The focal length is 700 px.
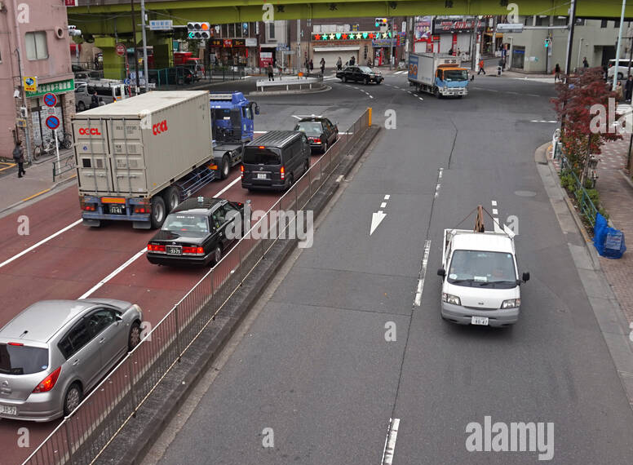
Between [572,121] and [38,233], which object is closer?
[38,233]

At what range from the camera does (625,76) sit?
5647cm

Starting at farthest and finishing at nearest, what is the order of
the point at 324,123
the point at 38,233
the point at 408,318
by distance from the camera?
the point at 324,123, the point at 38,233, the point at 408,318

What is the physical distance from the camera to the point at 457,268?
630 inches

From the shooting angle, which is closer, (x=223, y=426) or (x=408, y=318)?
(x=223, y=426)

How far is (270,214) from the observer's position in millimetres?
22548

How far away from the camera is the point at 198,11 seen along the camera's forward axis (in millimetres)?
59729

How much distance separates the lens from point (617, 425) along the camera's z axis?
39.9 feet

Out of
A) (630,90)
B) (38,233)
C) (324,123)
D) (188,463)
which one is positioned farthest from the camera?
(630,90)

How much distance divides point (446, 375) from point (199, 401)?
476 centimetres

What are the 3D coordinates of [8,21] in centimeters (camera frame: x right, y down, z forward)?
(-1412, -966, 3166)

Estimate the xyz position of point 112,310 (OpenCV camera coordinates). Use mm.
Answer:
(-3916, 1492, 13114)

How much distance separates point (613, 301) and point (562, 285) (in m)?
1.33

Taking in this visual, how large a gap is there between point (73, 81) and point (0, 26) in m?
4.76

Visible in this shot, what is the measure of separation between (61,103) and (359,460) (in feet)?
98.3

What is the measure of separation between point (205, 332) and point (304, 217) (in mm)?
9166

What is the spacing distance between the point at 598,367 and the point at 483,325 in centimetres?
234

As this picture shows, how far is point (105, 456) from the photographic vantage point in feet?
33.8

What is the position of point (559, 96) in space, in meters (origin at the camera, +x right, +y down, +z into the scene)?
(10.18, -5.67, 30.48)

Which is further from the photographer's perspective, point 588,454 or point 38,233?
point 38,233

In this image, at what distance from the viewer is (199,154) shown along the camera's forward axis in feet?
83.3

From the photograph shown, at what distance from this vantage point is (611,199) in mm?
27199

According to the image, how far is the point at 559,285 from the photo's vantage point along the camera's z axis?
18617mm
